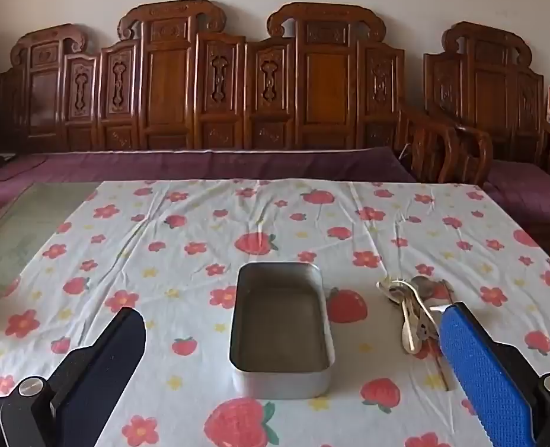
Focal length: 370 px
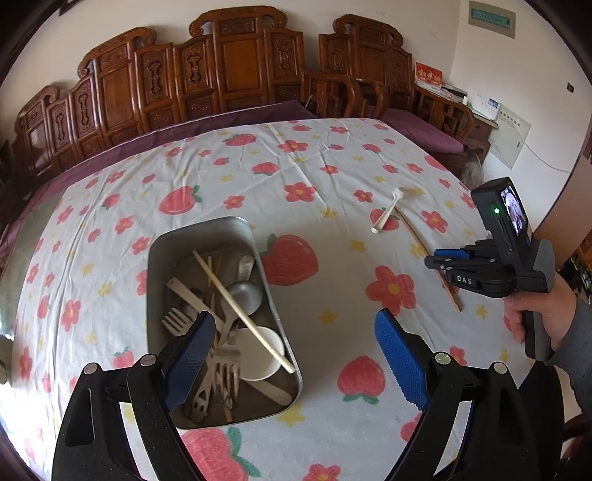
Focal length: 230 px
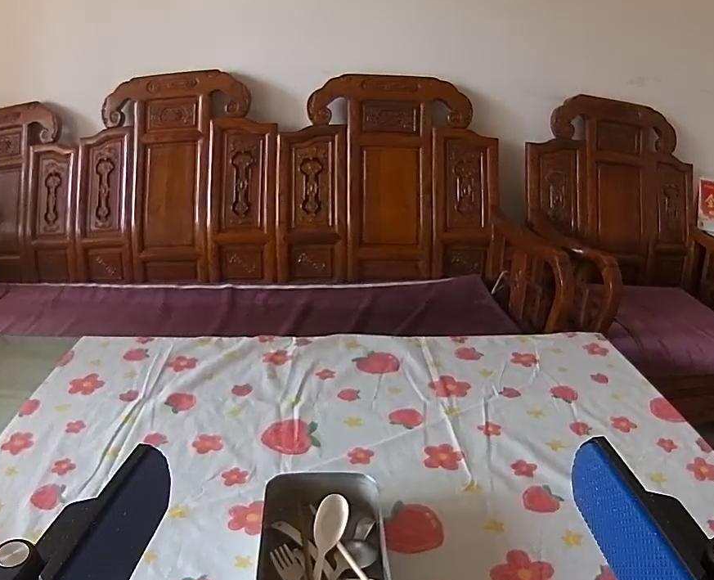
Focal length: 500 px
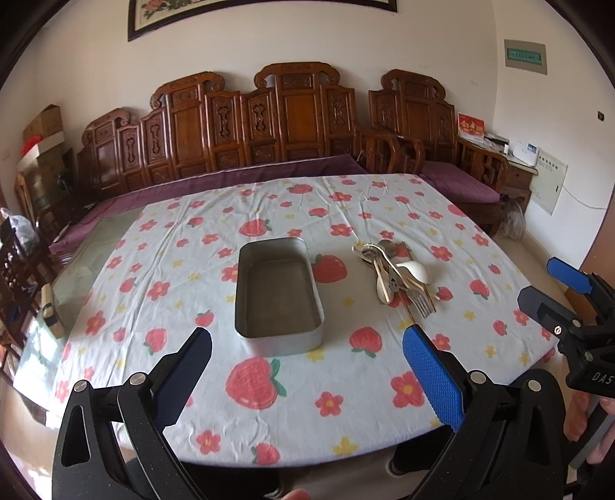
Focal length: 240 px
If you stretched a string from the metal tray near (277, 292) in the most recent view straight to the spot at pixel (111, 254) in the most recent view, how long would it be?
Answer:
about 54.1 cm
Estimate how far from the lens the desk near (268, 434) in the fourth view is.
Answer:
about 22.9 cm
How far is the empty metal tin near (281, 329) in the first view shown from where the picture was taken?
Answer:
about 49.9 cm
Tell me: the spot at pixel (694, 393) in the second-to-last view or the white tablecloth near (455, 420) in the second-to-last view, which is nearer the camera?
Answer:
the white tablecloth near (455, 420) in the second-to-last view
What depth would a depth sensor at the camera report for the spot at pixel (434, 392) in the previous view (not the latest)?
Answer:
about 77.9 cm
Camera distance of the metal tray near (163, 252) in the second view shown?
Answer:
about 23.5 cm
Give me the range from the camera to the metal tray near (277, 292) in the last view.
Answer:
about 40.7 cm
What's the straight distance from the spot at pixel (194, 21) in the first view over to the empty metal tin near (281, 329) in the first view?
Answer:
about 140.4 cm
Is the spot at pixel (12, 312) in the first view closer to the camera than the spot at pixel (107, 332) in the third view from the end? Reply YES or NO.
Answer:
NO
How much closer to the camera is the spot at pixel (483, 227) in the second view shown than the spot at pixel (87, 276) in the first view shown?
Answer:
24.4 cm
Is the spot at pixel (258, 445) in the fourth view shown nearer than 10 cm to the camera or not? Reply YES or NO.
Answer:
NO
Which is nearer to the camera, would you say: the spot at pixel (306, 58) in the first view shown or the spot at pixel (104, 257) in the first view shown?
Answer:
the spot at pixel (104, 257) in the first view shown
